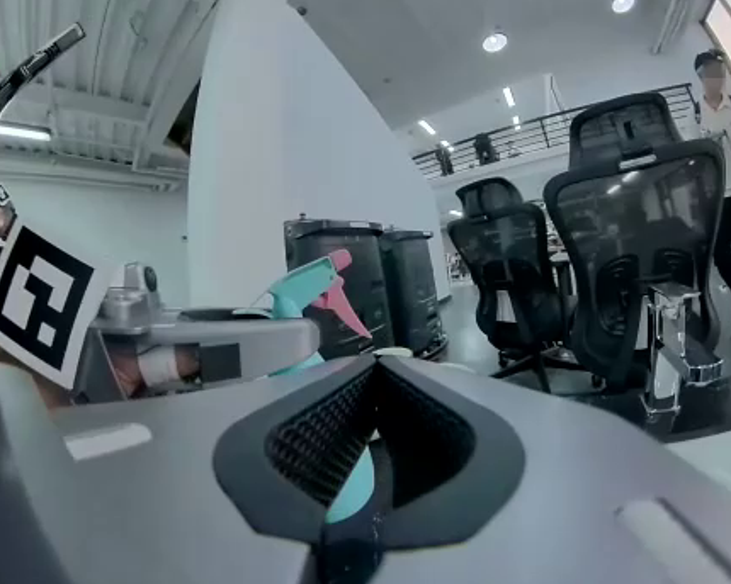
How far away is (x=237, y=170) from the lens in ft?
2.206

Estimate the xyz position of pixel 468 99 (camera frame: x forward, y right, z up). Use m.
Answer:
(5.111, 2.659, 4.903)

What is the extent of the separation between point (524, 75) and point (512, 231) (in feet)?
21.166

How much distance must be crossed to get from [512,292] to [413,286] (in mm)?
784

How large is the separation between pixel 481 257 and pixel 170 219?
450.0 centimetres

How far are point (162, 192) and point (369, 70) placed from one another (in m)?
5.033

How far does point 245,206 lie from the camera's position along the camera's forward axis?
27.72 inches

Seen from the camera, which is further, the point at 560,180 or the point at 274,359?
the point at 560,180

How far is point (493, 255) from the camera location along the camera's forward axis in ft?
3.610

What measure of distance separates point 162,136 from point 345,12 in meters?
3.964

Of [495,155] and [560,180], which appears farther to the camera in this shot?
[495,155]

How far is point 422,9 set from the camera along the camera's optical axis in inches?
108.11

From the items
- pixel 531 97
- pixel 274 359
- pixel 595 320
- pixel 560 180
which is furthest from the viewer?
pixel 531 97

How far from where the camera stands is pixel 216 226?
0.654 m

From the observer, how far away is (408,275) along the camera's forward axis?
1.762 meters

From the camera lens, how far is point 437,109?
5799 mm

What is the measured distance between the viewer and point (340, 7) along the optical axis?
2.835m

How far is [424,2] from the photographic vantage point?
2.593 meters

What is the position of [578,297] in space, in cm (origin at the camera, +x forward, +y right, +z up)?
(69.1, 68.6, -5.1)

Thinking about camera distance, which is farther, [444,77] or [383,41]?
[444,77]

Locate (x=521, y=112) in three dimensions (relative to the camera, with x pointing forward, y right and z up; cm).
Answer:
(524.9, 435.2, 482.3)

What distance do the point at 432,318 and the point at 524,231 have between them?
1.137m

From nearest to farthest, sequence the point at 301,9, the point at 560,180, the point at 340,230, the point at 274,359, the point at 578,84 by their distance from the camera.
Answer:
the point at 274,359 < the point at 560,180 < the point at 340,230 < the point at 301,9 < the point at 578,84
